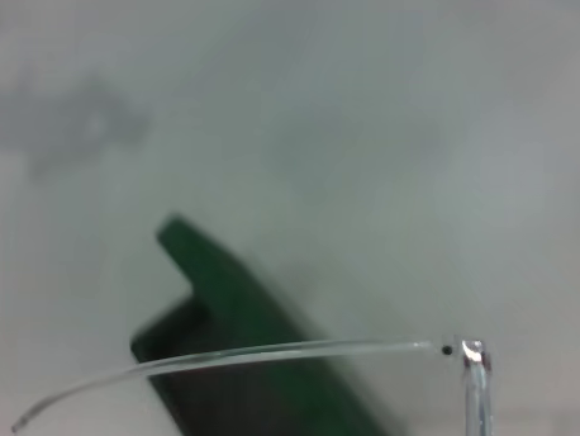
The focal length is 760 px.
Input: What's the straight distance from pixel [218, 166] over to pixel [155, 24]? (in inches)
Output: 6.7 inches
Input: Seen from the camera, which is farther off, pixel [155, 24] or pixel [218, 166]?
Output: pixel [155, 24]
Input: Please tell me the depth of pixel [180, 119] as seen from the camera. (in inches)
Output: 22.0 inches
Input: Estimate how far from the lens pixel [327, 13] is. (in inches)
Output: 22.8 inches
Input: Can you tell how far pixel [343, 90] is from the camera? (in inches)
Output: 21.0 inches
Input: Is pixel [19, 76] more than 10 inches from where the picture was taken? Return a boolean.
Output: true
